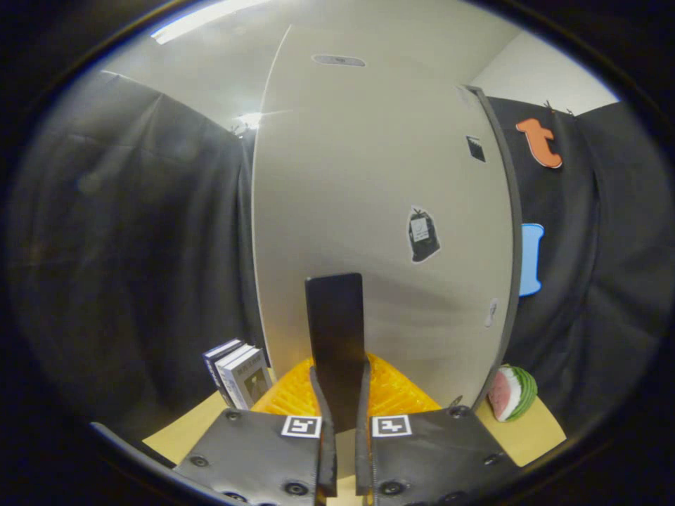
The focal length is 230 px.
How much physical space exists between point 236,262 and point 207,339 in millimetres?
393

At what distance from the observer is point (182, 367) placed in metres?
0.600

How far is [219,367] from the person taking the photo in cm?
47.3

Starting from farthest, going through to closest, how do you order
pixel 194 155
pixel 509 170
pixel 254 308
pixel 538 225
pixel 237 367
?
pixel 254 308, pixel 194 155, pixel 538 225, pixel 237 367, pixel 509 170

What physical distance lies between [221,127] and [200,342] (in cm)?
107.0

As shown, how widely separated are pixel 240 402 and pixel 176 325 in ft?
1.248

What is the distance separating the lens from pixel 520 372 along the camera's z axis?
437 mm

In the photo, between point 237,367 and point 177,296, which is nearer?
point 237,367

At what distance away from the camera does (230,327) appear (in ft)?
2.843

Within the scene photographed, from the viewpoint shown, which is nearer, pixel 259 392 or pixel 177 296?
pixel 259 392

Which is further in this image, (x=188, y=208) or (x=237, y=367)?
(x=188, y=208)

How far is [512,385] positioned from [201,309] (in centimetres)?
109.7

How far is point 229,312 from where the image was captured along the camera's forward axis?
2.870ft

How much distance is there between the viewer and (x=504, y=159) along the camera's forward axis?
0.796 feet

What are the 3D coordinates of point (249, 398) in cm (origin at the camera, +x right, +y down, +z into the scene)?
(-26.2, 47.1, 49.8)

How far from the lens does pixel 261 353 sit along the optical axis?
0.592 m

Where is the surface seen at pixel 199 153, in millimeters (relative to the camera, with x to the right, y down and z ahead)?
(-570, -472, 737)

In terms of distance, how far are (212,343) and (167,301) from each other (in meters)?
0.276

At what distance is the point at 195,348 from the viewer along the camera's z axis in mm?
678

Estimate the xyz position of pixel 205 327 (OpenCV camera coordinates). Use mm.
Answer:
(-519, 323, 750)

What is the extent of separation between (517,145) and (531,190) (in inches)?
7.90

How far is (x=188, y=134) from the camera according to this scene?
25.54 inches

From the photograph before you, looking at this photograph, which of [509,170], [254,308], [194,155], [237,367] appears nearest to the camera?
[509,170]
